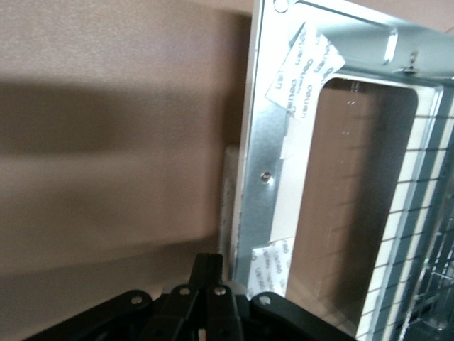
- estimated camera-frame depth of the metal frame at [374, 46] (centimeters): 14
